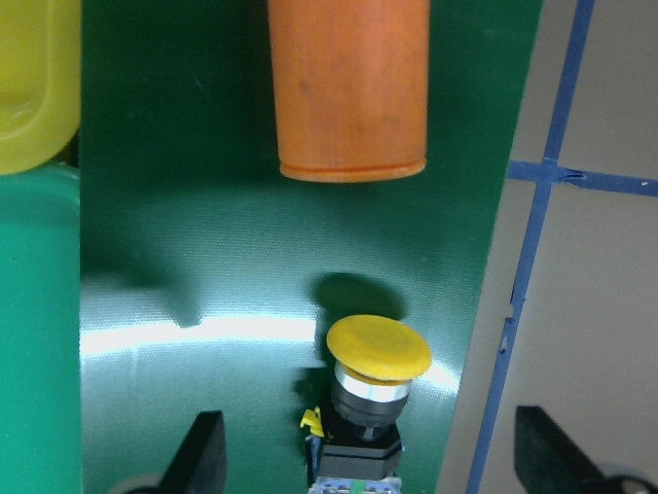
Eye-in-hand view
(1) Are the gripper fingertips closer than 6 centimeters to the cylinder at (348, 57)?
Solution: no
